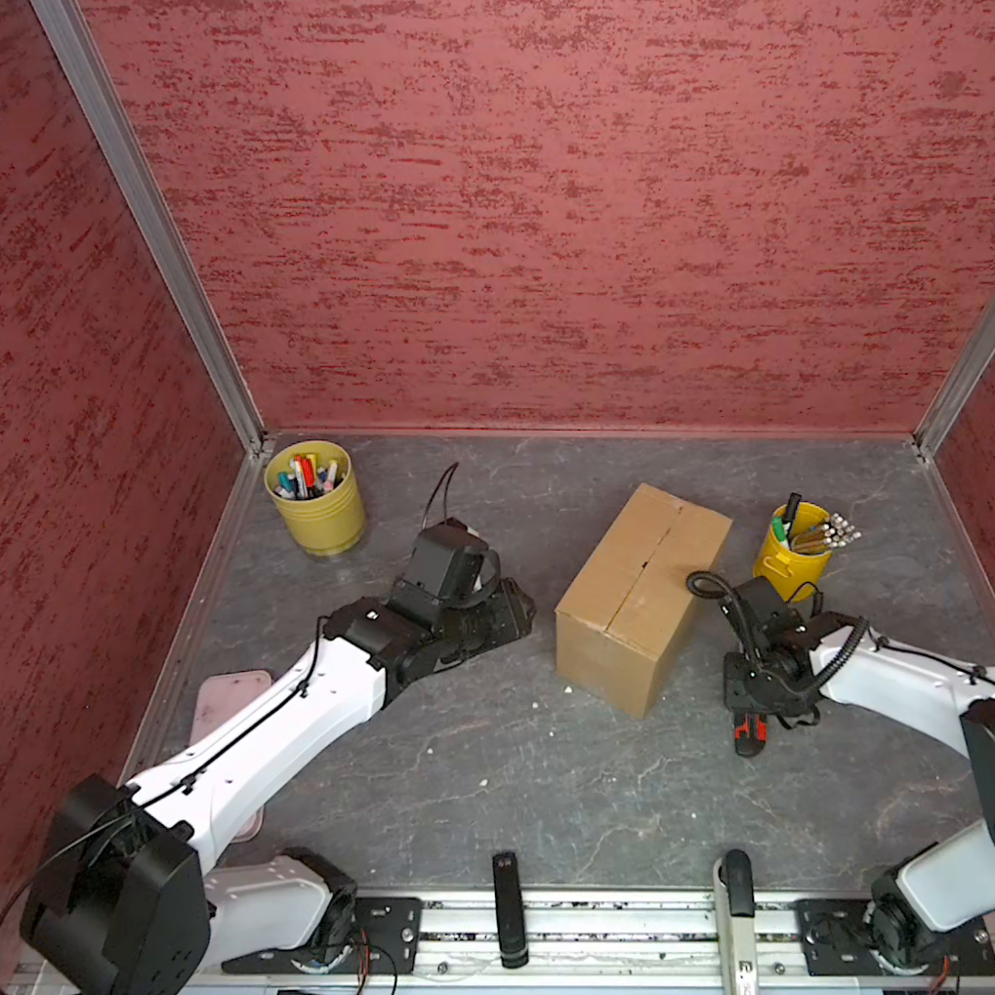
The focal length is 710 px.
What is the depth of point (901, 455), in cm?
120.8
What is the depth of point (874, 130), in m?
0.862
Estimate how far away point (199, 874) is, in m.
0.414
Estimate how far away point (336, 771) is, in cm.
87.0
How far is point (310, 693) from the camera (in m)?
0.519
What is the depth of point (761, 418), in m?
1.247
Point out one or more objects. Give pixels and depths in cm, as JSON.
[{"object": "grey black clamp handle", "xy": [733, 870], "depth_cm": 75.0}]
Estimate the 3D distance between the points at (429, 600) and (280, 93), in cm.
63.8
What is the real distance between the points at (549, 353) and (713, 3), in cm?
51.0
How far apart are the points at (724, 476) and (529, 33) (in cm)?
69.3
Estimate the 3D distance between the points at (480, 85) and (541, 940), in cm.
96.4
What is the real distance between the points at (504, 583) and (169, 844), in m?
0.388
